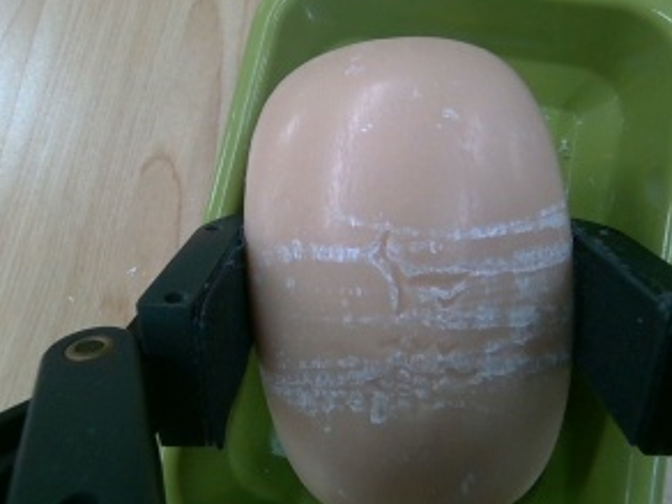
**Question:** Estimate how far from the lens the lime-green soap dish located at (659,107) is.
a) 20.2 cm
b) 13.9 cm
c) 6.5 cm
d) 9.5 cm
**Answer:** d) 9.5 cm

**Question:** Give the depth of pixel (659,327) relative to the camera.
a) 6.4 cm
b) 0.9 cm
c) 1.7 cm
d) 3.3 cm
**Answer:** a) 6.4 cm

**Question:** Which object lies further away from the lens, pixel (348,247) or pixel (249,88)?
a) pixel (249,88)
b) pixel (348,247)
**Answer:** a) pixel (249,88)

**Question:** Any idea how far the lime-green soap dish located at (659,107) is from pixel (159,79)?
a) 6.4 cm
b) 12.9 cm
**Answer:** b) 12.9 cm

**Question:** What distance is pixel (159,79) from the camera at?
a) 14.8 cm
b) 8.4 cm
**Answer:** a) 14.8 cm

